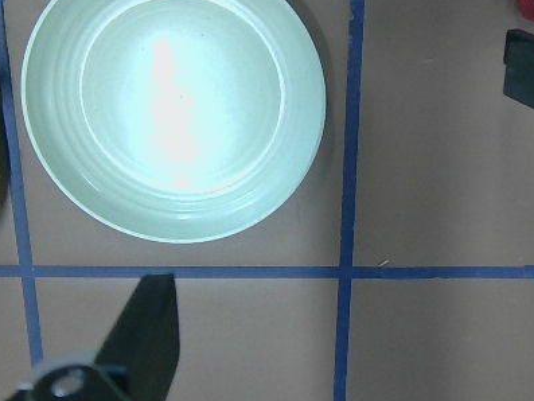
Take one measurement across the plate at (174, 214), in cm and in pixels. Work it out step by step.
Physical span ≈ 19.7 cm
Edges: (20, 95), (326, 95)
Apparent span = 326 - 20 = 306 px
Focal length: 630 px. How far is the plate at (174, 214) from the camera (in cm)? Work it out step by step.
Depth = focal length * physical span / apparent span = 630 * 19.7 / 306 = 40.6 cm
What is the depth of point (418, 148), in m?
0.450
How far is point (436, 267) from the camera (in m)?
0.478
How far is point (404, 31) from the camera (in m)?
0.426
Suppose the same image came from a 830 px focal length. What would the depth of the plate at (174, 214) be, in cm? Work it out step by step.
Depth = focal length * physical span / apparent span = 830 * 19.7 / 306 = 53.4 cm
